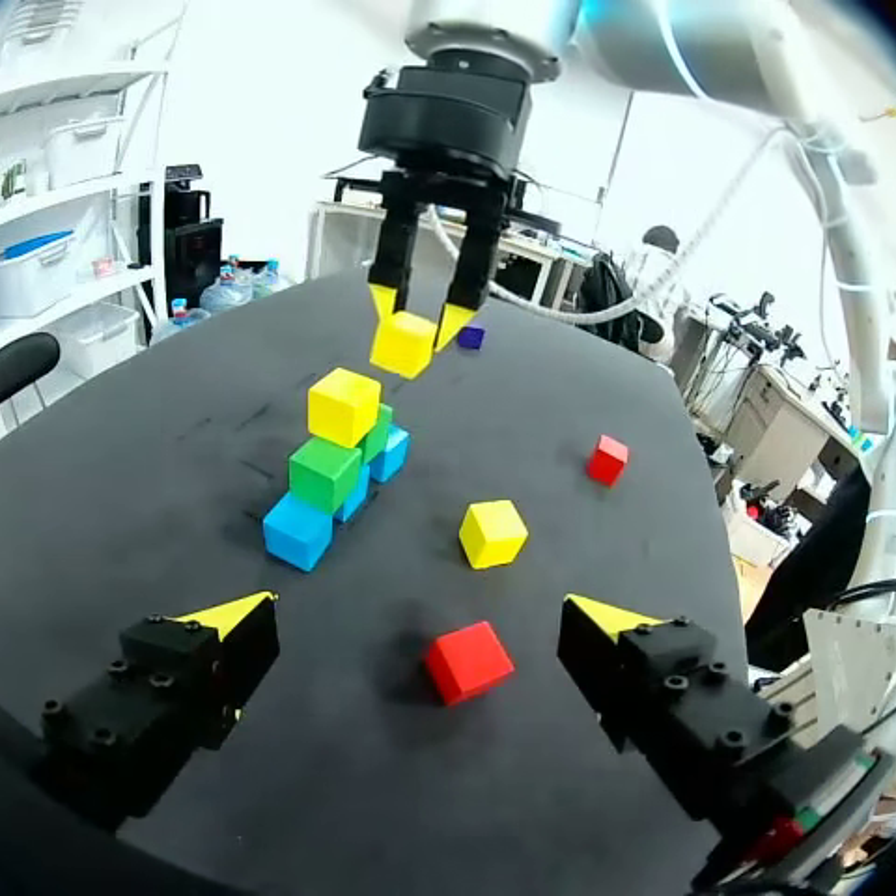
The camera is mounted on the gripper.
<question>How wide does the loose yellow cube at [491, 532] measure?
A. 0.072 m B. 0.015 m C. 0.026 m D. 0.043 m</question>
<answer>D</answer>
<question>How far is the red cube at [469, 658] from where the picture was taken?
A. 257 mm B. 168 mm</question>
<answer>B</answer>
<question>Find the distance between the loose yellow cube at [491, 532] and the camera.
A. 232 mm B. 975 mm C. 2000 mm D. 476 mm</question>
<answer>A</answer>
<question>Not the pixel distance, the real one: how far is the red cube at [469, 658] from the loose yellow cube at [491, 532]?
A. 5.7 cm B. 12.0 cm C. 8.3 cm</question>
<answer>C</answer>
